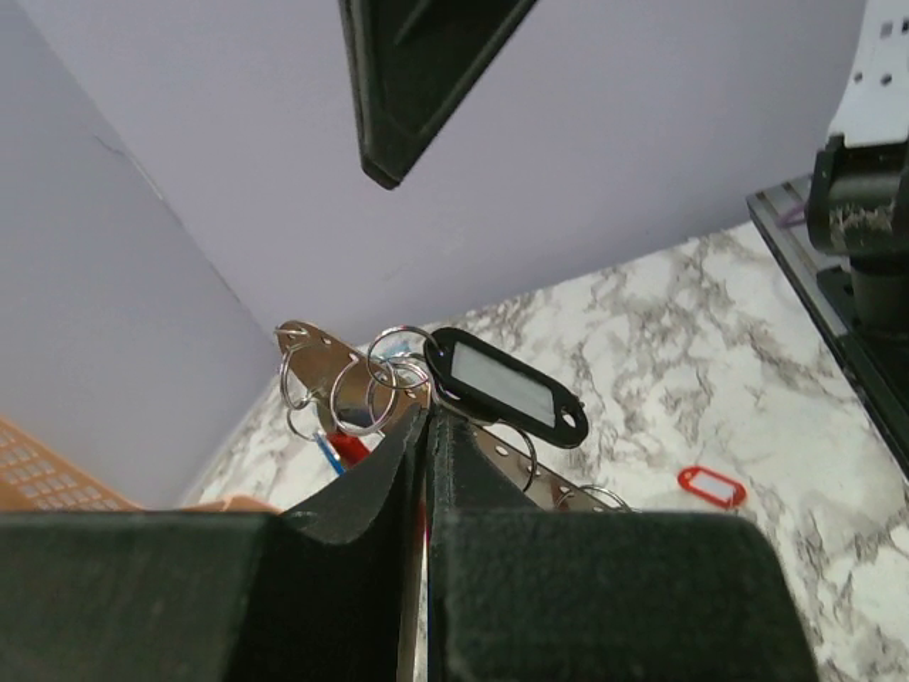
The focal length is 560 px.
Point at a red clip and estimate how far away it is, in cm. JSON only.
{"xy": [712, 486], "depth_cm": 37.7}
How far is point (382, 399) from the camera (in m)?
0.161
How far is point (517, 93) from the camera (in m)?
0.646
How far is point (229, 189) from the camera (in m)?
0.790
